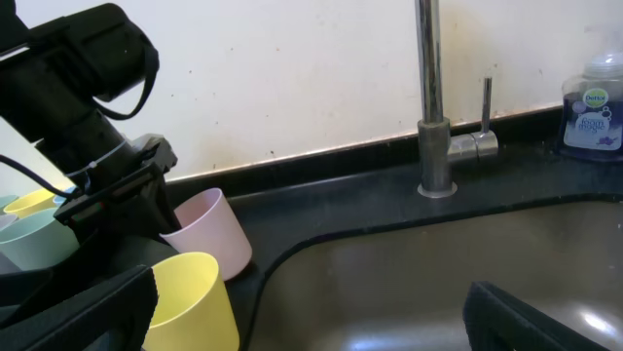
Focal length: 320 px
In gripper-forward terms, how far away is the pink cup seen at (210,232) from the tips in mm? 177
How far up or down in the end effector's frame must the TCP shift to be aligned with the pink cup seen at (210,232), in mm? 117 down
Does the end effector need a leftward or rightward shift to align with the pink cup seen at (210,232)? left
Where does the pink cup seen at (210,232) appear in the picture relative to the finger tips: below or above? above
